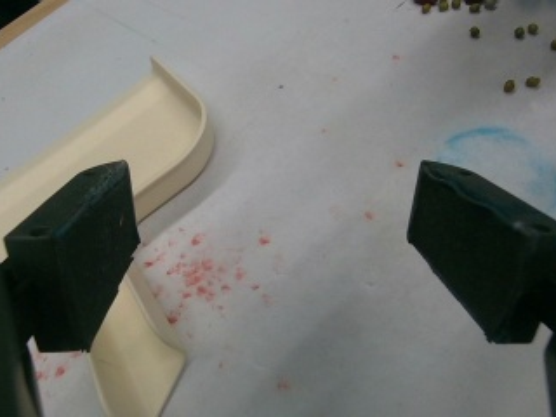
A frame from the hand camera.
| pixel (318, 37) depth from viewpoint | 230 mm |
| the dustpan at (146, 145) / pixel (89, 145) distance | 41 mm |
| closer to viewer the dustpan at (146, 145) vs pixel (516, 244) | pixel (516, 244) |
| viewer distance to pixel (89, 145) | 222 mm |
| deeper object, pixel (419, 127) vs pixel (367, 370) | pixel (419, 127) |
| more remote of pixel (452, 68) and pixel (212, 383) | pixel (452, 68) |
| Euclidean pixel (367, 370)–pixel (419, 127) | 111 mm |
